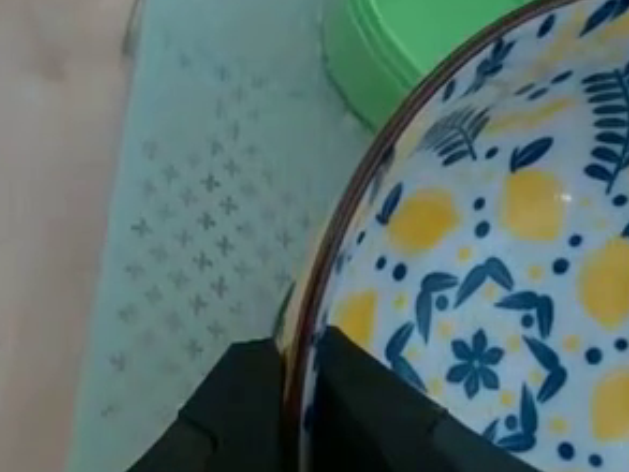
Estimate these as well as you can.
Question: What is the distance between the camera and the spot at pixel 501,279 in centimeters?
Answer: It's roughly 14.8cm from the lens.

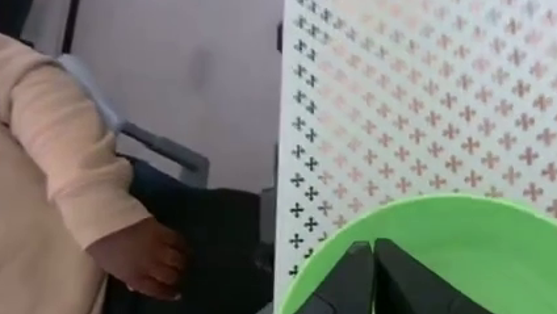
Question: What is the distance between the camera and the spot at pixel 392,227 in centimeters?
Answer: It's roughly 13.6cm from the lens.

